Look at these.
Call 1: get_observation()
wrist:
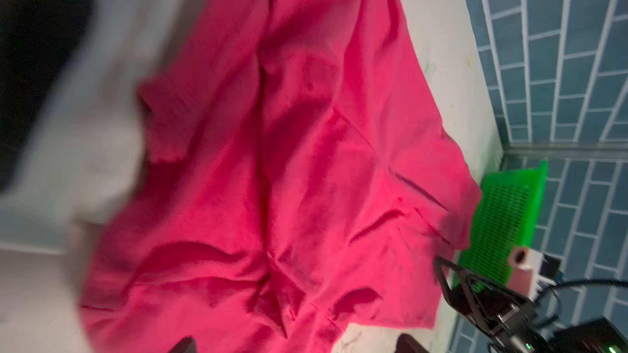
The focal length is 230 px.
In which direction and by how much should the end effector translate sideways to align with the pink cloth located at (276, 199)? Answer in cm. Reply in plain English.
0.9 centimetres to the left, roughly.

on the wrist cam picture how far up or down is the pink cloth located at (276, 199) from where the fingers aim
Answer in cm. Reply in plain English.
Move 2.9 centimetres up.

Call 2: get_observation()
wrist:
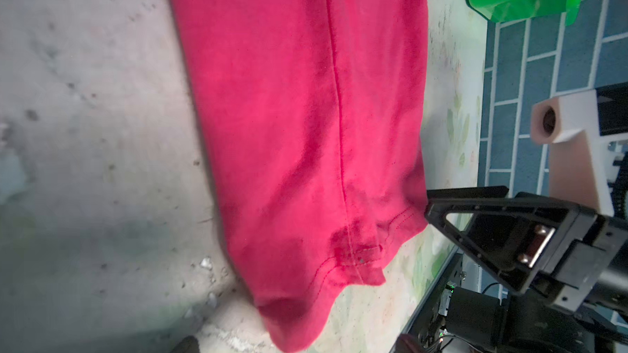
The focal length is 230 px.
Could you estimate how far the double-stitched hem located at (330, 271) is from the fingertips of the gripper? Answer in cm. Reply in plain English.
I'd put it at 5.0 centimetres.

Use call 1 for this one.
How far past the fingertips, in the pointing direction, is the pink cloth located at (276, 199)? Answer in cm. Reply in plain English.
About 6.8 centimetres along the axis.

